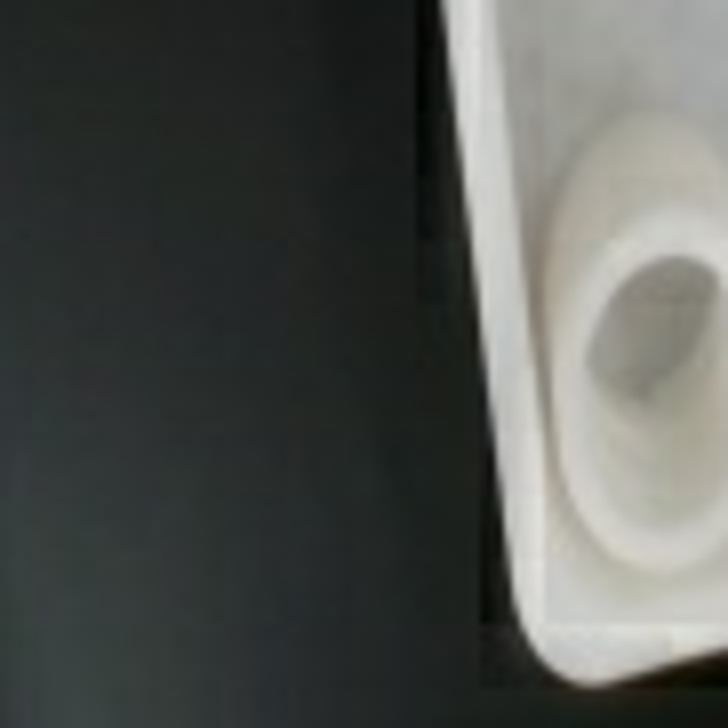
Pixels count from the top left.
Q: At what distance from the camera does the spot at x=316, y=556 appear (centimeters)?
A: Approx. 22.6 centimeters.
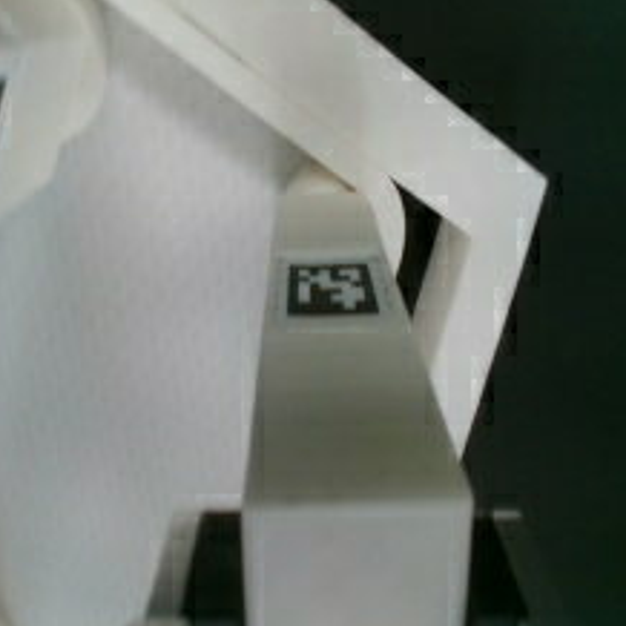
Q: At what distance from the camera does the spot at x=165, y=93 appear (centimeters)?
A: Approx. 17.7 centimeters.
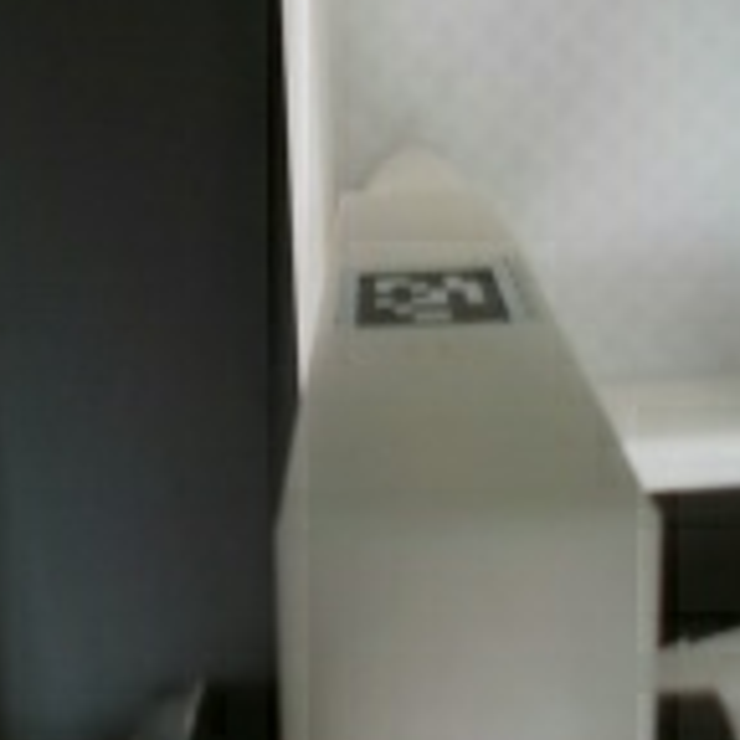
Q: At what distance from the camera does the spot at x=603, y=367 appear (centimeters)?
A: Approx. 20.1 centimeters.
